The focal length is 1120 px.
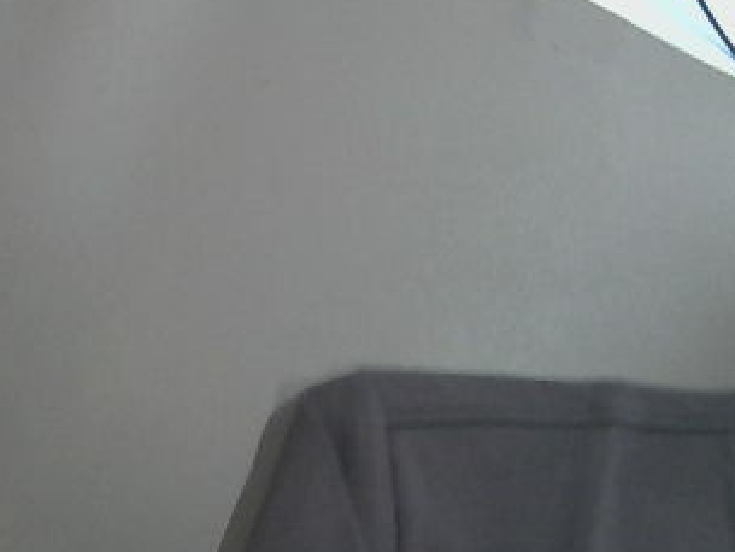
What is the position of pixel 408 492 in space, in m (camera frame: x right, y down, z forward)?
(0.011, 0.062, 0.327)

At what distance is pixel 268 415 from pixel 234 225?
6.3 centimetres

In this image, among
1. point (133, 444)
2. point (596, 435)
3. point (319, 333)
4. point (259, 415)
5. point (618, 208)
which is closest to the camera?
point (133, 444)

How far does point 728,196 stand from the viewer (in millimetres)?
440

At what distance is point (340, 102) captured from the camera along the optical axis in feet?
1.267

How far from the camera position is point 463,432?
13.56 inches

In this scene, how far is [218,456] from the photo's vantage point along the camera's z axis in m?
0.308

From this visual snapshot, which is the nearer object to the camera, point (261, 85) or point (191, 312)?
point (191, 312)

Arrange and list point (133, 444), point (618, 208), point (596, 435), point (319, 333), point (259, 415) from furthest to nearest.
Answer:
point (618, 208) → point (596, 435) → point (319, 333) → point (259, 415) → point (133, 444)

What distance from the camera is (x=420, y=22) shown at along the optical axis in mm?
420

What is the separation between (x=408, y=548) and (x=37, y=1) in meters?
0.207

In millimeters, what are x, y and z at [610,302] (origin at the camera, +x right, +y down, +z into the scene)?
(81, 9, 392)

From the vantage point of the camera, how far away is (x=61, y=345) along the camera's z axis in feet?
0.995

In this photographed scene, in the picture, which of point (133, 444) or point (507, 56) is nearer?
point (133, 444)

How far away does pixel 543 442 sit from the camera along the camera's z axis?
35.4cm

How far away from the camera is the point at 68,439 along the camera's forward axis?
11.49 inches

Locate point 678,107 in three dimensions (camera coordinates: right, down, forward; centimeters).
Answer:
(11.8, -6.5, 45.3)

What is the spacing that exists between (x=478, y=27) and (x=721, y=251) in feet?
0.393

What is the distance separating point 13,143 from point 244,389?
0.102 metres

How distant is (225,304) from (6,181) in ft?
0.244

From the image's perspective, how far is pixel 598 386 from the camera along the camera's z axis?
37.3 cm

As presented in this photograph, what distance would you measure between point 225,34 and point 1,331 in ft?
0.452
